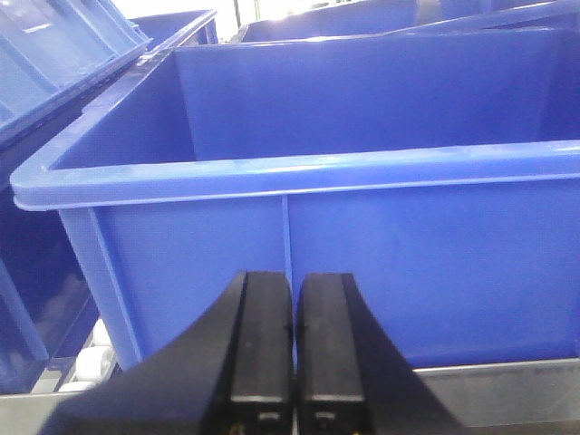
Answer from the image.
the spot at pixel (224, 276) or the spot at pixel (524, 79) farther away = The spot at pixel (524, 79).
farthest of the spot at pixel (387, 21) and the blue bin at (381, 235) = The spot at pixel (387, 21).
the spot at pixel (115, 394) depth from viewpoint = 7 centimeters.
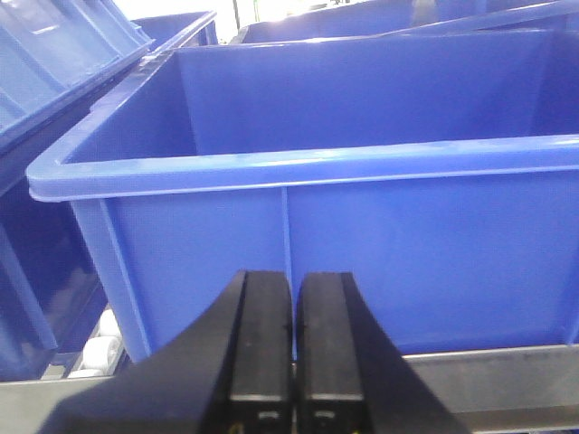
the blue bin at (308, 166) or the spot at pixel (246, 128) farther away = The spot at pixel (246, 128).
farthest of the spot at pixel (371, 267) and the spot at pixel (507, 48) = The spot at pixel (507, 48).
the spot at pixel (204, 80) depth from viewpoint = 56 centimeters.
